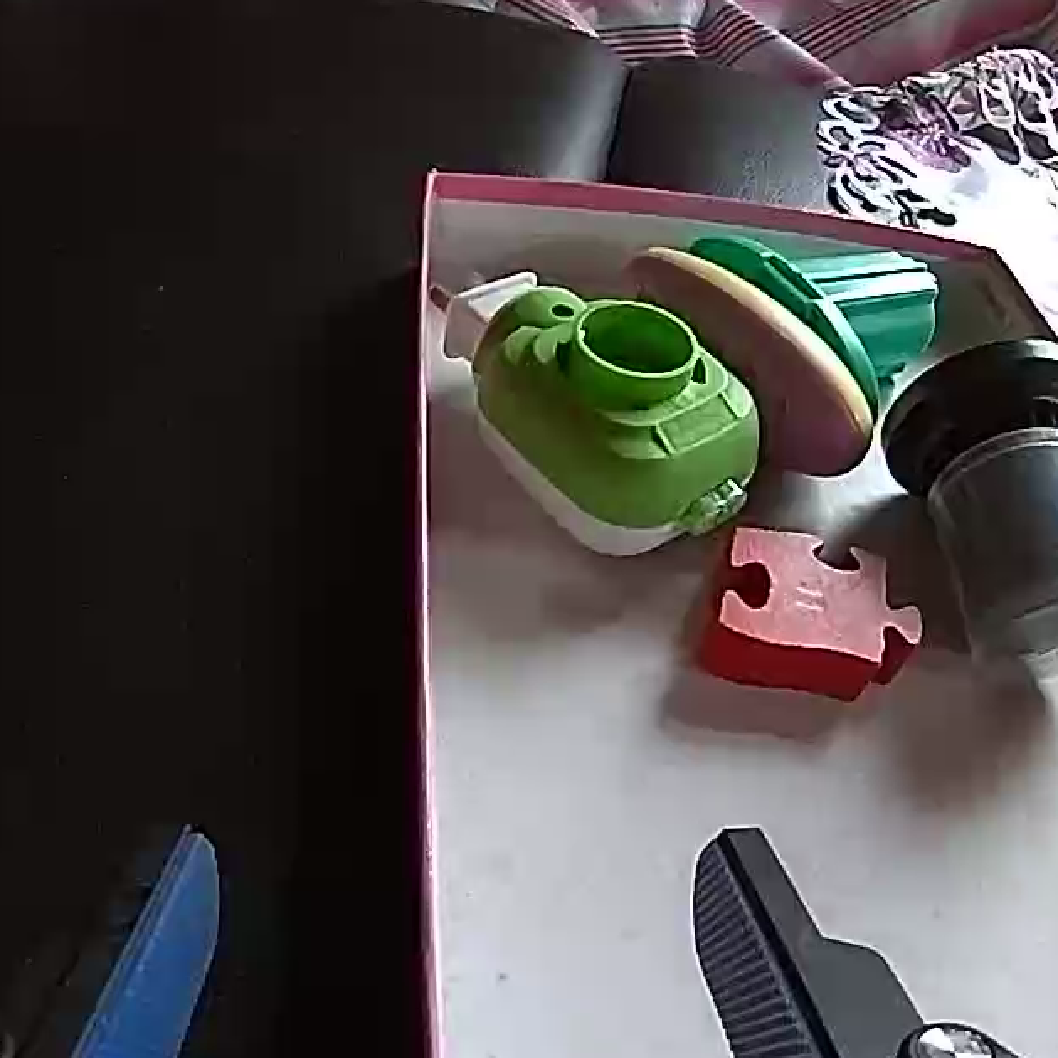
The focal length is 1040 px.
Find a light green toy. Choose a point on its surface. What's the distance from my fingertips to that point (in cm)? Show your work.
Where the fingertips would meet: at (449, 843), depth: about 13.1 cm
Light green toy: at (631, 434), depth: about 20.5 cm
Forward = object depth - fingertip depth = 20.5 - 13.1 = 7.4 cm
Right of the fingertips: about 3.6 cm
Down from the fingertips: about -6.3 cm
Distance = sqrt(forward^2 + right^2 + down^2) = sqrt(7.4^2 + 3.6^2 + (-6.3)^2) = 10.4 cm
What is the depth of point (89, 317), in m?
0.279
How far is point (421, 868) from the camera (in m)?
0.153
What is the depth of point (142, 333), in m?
0.276
